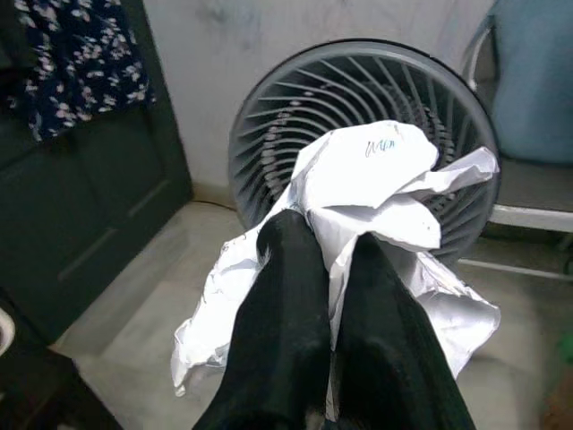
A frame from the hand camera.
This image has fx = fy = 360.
camera-nearest of pixel <227, 325> and pixel <84, 113>: pixel <227, 325>
true distance pixel <122, 398> to pixel <84, 113> (mm): 719
measured depth of pixel <411, 204> (mm): 87
camera depth of pixel <427, 112> (mm): 320
